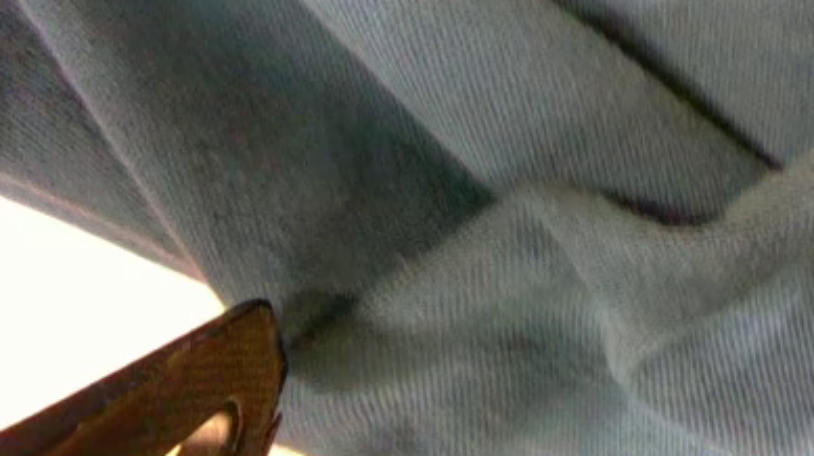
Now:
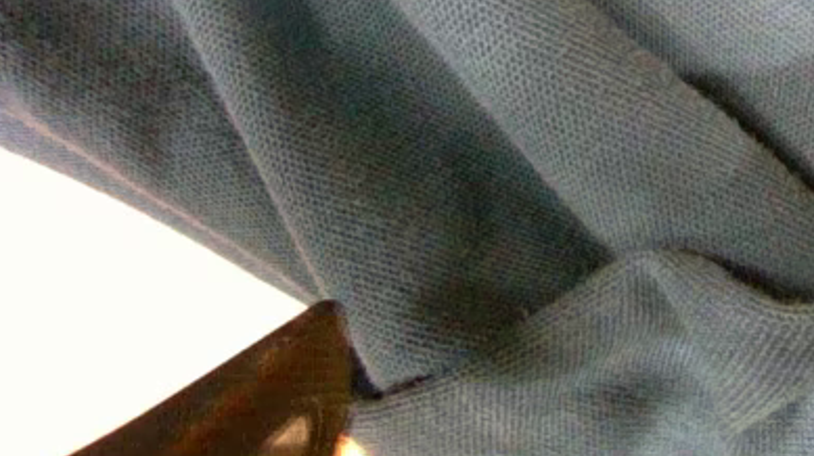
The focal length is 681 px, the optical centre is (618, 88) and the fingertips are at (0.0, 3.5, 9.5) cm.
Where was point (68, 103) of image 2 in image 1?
out of view
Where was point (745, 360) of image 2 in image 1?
[634, 292]
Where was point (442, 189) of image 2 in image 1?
[313, 137]
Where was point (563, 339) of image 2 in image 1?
[444, 285]
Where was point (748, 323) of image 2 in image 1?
[635, 253]
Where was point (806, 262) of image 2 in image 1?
[699, 190]
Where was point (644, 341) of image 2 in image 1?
[530, 279]
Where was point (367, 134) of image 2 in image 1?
[224, 83]
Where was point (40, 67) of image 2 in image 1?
out of view
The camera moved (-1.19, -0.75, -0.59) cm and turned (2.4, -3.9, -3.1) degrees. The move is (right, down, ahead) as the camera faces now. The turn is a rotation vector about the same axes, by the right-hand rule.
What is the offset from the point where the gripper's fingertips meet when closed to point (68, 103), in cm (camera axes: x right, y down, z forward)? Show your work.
Same point in image 1: out of view, so can't triangulate
Estimated depth ≈ 11.6 cm
Right of the camera = (x - centre x) · depth / focal length = (68 - 618) · 11.6 / 681 = -9.4 cm
Down from the camera = (y - centre y) · depth / focal length = (103 - 88) · 11.6 / 681 = 0.3 cm
Offset = (right, down, depth) - fingertips = (-9.4, 0.3, 11.6) - (0.0, 3.5, 9.5) = (-9.4, -3.2, 2.1) cm
Between the fingers? no
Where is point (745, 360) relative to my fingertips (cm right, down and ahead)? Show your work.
Same point in image 1: (634, 292)
Lens distortion: small
Corrected for the turn = (634, 292) rotated by (-2.4, 3.9, 3.1) degrees = (669, 326)
Parallax in x = 669 - 745 = -76 px
Pixels from centre = 669 - 618 = 51 px
Depth = (focal length · move right - pixels from centre · move ahead) / parallax = (681 · (-1.19) - 51 · (-0.59)) / (-76) = (-810.39 - (-30.09)) / (-76) = -780.3 / (-76) = 10.3 cm
Right of the camera = (x - centre x) · depth / focal length = (745 - 618) · 10.3 / 681 = 1.9 cm
Down from the camera = (y - centre y) · depth / focal length = (360 - 88) · 10.3 / 681 = 4.1 cm
Offset = (right, down, depth) - fingertips = (1.9, 4.1, 10.3) - (0.0, 3.5, 9.5) = (1.9, 0.6, 0.8) cm
Between the fingers? yes
